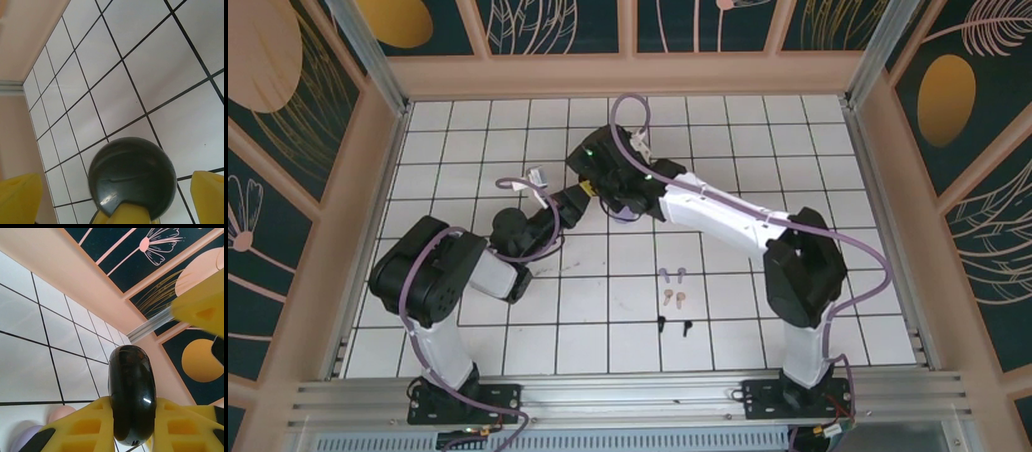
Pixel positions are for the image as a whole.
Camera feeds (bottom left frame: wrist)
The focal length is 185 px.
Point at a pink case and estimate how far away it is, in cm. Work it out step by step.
Position in the image: (60, 412)
Edge pixels: (48, 418), (71, 407)
Apparent span = sqrt((71 - 48)^2 + (418 - 407)^2) = 25 px
Physical span: about 3.1 cm
Depth = focal length * physical span / apparent span = 185 * 3.1 / 25 = 22.9 cm
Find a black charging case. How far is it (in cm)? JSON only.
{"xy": [132, 400], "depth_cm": 7.2}
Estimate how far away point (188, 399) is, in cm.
72.8
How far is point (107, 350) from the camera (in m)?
0.53
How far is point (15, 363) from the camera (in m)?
0.23
